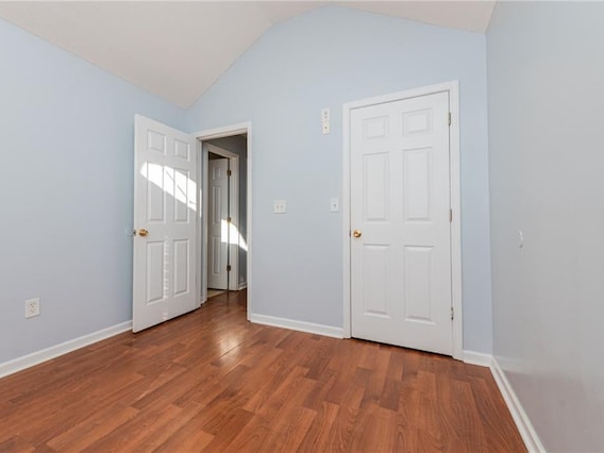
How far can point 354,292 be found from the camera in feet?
7.99

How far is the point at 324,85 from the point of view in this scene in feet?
8.41

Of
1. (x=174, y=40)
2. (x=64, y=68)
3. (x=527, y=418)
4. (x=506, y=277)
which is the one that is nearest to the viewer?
(x=527, y=418)

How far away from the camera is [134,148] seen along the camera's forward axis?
257 centimetres

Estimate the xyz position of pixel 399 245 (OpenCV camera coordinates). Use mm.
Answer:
(770, 149, 2288)

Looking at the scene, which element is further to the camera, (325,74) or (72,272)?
(325,74)

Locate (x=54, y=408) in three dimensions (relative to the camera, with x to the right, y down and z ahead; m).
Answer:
(-1.32, 0.97, 1.42)

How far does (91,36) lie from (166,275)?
2122mm

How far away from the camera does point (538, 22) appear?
1.21 metres

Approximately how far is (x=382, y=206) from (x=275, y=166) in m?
1.09

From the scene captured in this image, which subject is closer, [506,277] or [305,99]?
[506,277]

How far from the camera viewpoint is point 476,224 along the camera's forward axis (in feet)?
6.83

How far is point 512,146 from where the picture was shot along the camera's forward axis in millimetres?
1554

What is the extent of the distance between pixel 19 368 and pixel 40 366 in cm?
11

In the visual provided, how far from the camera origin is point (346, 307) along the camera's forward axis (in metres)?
2.44

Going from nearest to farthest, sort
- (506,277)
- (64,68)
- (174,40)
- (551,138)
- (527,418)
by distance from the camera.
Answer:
(551,138)
(527,418)
(506,277)
(64,68)
(174,40)

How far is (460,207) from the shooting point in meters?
2.12

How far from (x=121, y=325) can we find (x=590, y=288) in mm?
3071

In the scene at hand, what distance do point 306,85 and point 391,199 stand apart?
4.39ft

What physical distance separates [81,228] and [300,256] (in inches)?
73.4

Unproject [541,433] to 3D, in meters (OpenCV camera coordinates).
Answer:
(0.96, 0.83, 1.18)

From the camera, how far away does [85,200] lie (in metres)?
2.22
